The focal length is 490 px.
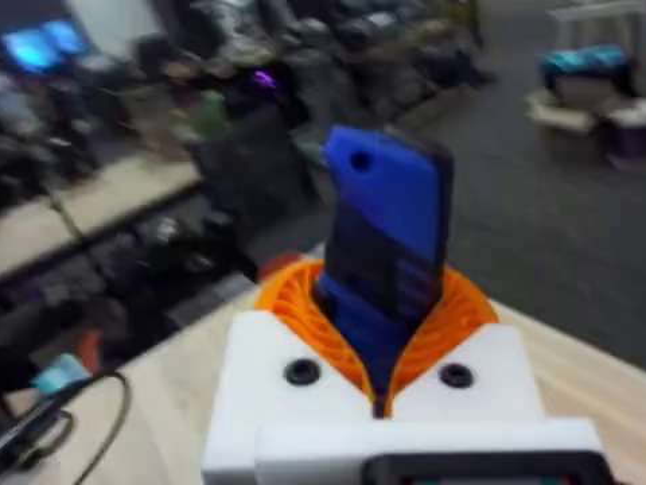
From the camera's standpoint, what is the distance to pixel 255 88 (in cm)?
443.0

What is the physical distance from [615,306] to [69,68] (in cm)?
535.2

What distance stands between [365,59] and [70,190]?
2516mm

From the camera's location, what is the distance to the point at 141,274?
99.58 inches

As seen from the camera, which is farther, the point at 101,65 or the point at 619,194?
the point at 101,65

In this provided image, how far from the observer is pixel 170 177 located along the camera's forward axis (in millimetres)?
2327

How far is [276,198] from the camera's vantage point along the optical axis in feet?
6.979

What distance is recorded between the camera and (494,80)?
5.098 m

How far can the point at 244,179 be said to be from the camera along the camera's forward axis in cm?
207.2

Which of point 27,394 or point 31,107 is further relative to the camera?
point 31,107

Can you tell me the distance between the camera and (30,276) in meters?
1.937

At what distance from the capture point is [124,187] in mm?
2389

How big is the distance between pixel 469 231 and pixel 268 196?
1317mm

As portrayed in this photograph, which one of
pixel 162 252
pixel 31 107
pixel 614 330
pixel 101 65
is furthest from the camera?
pixel 101 65

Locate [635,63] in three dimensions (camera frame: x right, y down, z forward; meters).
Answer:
(2.109, -1.207, 3.125)

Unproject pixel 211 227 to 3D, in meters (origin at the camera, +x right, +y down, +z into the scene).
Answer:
(-0.427, -0.061, 1.962)

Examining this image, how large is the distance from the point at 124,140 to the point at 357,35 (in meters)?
2.517
